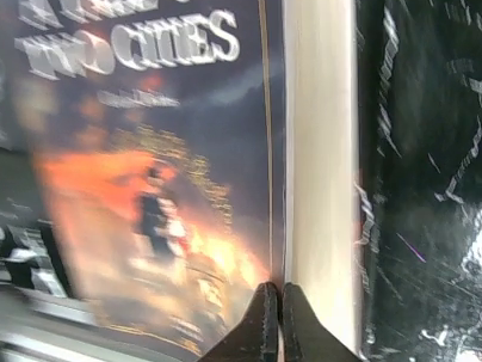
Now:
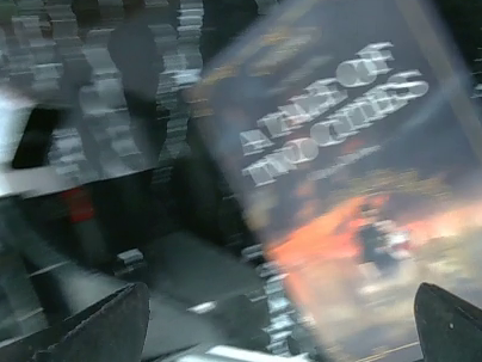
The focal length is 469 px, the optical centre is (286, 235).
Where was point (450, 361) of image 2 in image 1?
on the gripper
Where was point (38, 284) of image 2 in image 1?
moved
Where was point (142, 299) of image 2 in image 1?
on the gripper
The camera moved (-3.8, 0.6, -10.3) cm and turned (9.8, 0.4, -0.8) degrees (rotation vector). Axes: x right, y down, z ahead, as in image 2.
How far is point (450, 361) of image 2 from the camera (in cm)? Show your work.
In image 1: it moves with the camera, so can't triangulate
Depth by eye ≈ 12.0 cm
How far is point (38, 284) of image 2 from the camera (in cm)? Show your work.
In image 1: it moved, so can't triangulate
Depth by eye ≈ 22.1 cm
